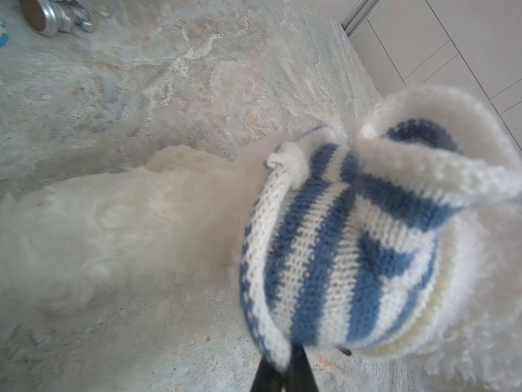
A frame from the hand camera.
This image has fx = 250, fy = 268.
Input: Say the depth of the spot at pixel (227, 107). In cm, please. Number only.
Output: 32.3
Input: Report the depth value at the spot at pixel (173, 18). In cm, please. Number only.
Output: 33.8
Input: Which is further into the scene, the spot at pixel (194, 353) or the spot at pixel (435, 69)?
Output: spot at pixel (435, 69)
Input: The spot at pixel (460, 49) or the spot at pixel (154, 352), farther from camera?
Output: spot at pixel (460, 49)
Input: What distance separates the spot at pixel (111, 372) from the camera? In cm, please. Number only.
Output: 16.7
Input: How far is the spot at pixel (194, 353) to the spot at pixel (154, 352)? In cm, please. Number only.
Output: 2.9
